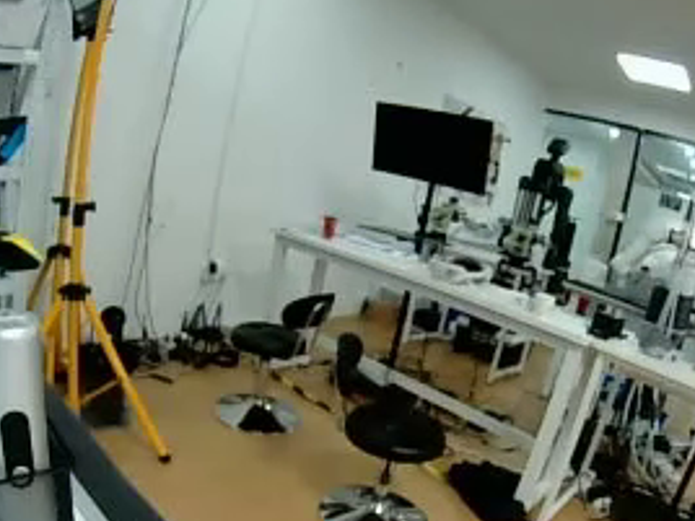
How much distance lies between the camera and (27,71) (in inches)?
69.82

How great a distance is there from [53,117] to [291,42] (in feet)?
4.92

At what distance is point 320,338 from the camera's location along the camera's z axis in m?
3.49

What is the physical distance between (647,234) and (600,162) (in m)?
3.20

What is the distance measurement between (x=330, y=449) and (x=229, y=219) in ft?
4.99

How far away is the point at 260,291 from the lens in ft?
11.06

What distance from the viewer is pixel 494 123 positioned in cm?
231.8

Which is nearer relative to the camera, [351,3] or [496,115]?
[351,3]

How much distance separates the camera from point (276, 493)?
175.0 cm

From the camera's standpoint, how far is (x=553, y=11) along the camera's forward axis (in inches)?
142.10

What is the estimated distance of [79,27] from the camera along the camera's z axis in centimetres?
177.4

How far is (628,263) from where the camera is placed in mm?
2725

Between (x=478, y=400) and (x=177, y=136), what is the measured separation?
2181 millimetres

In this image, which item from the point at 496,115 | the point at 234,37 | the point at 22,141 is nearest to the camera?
the point at 22,141

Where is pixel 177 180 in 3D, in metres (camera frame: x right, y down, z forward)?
(-0.886, -0.445, 2.778)

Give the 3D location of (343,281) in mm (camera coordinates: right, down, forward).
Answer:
(-28, 147, 3899)

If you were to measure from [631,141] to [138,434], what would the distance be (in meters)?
5.38

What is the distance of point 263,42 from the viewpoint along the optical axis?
2969 millimetres

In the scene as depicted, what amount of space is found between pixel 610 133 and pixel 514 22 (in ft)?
6.54

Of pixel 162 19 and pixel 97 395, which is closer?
pixel 97 395

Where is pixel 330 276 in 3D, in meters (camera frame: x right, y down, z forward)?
(-0.116, 0.106, 3.791)

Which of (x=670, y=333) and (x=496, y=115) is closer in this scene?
(x=670, y=333)

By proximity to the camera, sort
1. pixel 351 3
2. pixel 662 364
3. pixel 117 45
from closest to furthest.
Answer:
pixel 662 364
pixel 117 45
pixel 351 3
